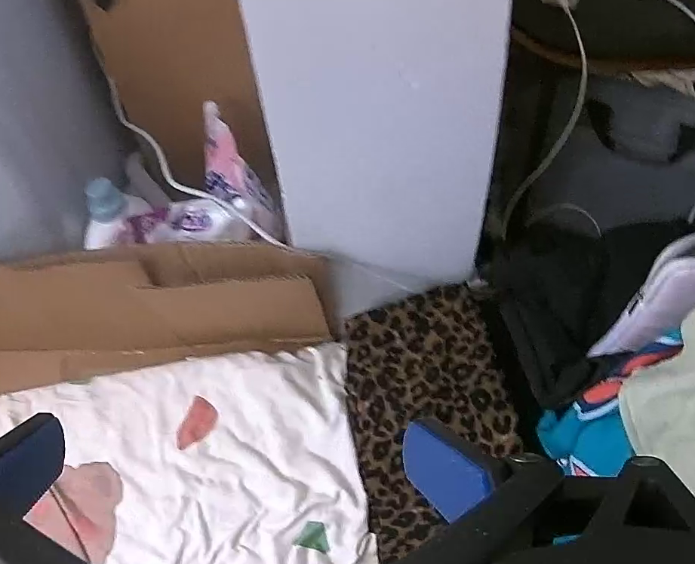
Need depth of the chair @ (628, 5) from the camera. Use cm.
66.4

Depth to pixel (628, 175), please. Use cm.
82.9

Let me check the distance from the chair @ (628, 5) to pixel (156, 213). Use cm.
73.9

